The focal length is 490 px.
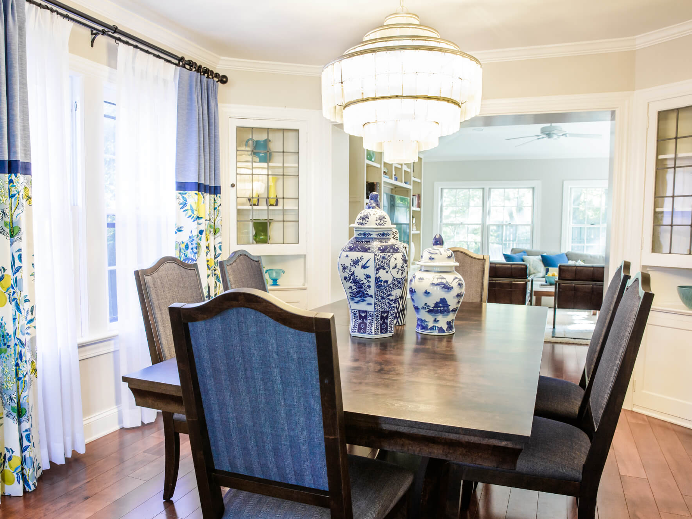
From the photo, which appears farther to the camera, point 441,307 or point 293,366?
point 441,307

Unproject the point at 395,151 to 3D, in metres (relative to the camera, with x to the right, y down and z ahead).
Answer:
(0.25, -0.54, 2.43)

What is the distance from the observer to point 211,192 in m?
3.55

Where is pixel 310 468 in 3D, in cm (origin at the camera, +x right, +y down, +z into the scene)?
(-8, 46, 107)

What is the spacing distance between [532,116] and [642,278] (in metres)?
2.50

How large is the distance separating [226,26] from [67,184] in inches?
55.9

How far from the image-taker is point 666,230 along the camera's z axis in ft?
10.3

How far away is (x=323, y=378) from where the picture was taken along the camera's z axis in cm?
100

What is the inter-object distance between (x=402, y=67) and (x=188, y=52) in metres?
2.09

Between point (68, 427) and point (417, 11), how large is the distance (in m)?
2.98

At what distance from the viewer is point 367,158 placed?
5043 millimetres

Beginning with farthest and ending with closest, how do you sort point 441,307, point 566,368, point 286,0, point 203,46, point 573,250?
point 573,250
point 566,368
point 203,46
point 286,0
point 441,307

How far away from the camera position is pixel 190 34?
327cm

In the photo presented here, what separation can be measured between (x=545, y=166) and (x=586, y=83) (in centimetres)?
606

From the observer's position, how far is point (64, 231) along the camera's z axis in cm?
250

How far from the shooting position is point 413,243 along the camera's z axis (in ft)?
26.4

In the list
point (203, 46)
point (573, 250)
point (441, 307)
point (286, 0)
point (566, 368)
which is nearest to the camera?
point (441, 307)

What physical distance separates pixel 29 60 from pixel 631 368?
9.15ft

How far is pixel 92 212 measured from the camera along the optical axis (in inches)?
112

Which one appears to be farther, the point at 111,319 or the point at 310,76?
the point at 310,76

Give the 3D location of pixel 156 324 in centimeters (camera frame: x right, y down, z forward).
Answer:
(-75, 26, 195)

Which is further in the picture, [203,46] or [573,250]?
[573,250]

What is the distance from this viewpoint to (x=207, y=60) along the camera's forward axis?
3618 millimetres
